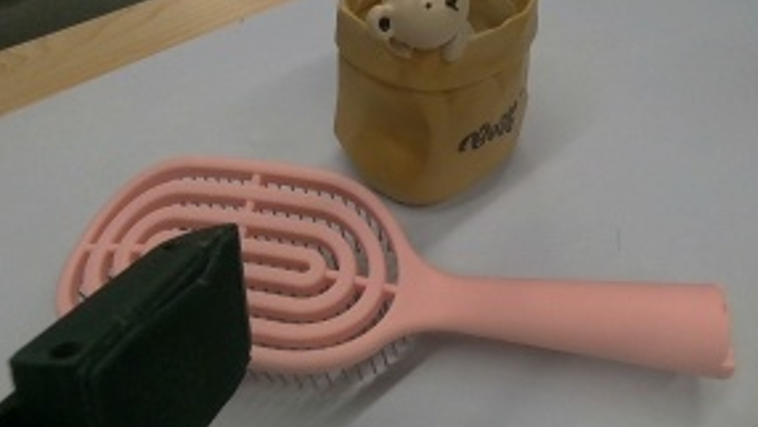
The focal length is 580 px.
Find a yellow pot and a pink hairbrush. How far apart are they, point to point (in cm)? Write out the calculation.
Yellow pot: at (430, 112), depth ≈ 21.0 cm
Pink hairbrush: at (348, 293), depth ≈ 18.6 cm
Difference across the image ≈ 6.7 cm
Depth difference = 21.0 − 18.6 = 2.4 cm
Total distance = √(difference across the image² + depth difference²) = √(6.7² + 2.4²) = 7.1 cm
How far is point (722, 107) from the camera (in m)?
0.299
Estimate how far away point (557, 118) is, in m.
0.289
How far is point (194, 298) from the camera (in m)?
0.072
